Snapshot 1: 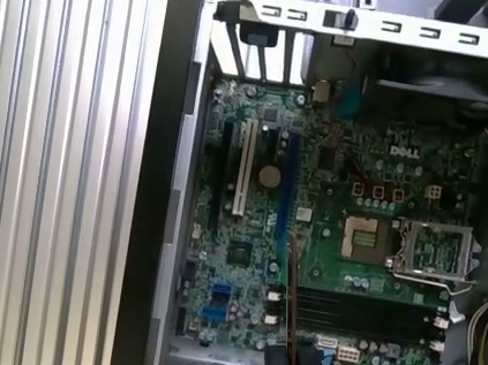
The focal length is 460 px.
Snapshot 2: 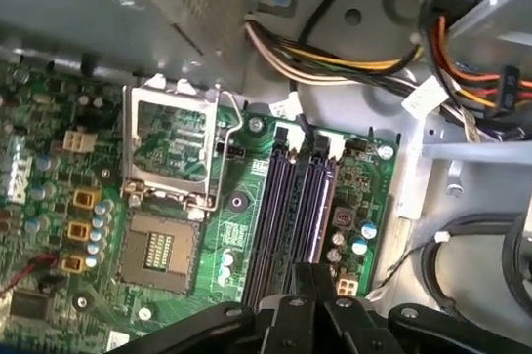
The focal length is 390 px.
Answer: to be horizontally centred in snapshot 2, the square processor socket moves right.
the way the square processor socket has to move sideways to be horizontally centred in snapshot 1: left.
